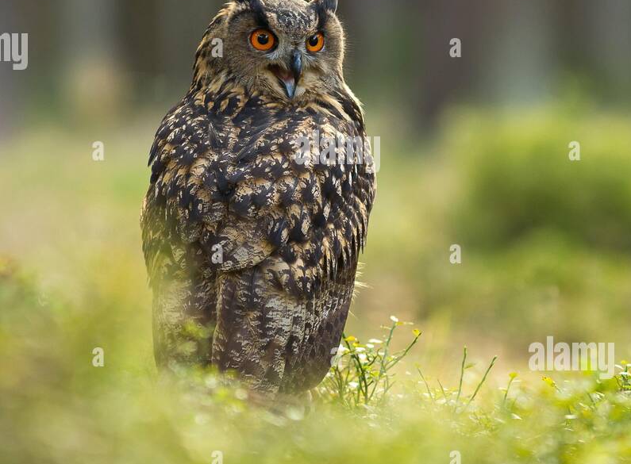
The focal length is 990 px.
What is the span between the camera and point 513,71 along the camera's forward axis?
2185 cm

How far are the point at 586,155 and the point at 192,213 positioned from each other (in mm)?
7629

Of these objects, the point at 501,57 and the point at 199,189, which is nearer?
the point at 199,189

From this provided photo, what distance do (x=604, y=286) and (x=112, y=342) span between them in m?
7.44

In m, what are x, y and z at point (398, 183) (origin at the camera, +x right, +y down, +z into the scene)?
(1.22, -0.71, 14.47)

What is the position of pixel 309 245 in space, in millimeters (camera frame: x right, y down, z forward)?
(-29, 61, 4524)

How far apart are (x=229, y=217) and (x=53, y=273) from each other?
3.60 ft

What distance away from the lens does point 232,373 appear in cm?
429

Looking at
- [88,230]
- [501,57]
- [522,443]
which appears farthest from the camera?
[501,57]

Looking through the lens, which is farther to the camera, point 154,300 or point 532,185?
point 532,185

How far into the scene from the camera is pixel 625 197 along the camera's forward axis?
10890 millimetres

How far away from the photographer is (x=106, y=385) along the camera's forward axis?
2.93 metres

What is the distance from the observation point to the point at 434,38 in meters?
17.9

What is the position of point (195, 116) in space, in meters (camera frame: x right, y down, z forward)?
(-0.62, -0.59, 5.10)

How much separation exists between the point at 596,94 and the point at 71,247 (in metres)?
15.6

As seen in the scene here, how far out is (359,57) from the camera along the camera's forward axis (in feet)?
84.7

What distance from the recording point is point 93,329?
2.99m

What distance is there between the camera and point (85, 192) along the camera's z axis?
14.2m

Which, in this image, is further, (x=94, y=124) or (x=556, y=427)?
(x=94, y=124)

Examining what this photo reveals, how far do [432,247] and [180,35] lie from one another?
26481 mm

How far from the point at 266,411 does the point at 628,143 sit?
860cm

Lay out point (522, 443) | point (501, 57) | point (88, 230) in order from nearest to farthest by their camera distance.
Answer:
1. point (522, 443)
2. point (88, 230)
3. point (501, 57)

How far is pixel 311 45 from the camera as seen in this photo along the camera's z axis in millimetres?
5175
